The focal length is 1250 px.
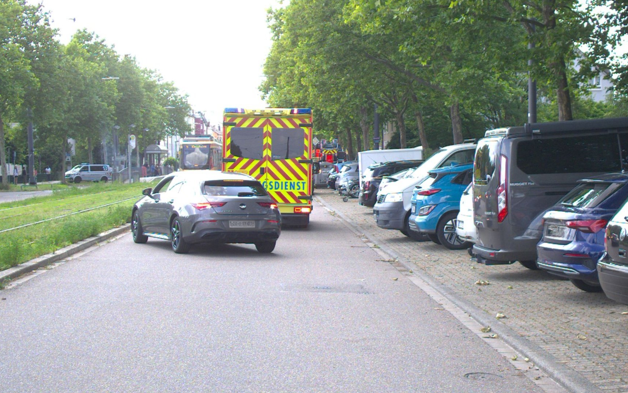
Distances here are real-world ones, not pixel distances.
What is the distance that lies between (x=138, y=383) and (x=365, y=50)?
49635 mm

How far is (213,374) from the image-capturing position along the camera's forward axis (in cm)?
936

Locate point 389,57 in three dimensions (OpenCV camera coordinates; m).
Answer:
(3.74, -6.89, 62.02)

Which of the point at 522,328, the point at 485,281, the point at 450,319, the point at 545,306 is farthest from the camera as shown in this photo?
the point at 485,281

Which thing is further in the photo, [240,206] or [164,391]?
[240,206]

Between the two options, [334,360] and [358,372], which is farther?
[334,360]

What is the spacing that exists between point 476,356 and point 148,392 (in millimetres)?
3070

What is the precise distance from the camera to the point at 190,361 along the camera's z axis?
983cm

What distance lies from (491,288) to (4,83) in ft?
210

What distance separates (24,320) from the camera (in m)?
12.2

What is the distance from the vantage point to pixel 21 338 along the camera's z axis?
11.0 metres

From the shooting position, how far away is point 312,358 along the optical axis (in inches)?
397

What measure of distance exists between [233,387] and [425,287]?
25.8 feet

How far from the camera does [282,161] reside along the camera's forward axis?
29.8 m

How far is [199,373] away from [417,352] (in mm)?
2123

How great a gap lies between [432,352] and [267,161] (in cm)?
1951

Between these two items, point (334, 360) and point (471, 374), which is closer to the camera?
point (471, 374)

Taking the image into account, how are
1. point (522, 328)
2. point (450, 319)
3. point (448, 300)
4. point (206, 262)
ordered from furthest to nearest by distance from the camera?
point (206, 262) → point (448, 300) → point (450, 319) → point (522, 328)

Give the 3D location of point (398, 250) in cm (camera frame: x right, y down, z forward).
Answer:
(157, 100, 2331)

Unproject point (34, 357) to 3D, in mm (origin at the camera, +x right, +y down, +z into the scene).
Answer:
(-2229, 1271, 9949)

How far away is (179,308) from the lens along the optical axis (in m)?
13.4

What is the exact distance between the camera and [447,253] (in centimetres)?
2188

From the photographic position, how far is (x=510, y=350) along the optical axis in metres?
10.7
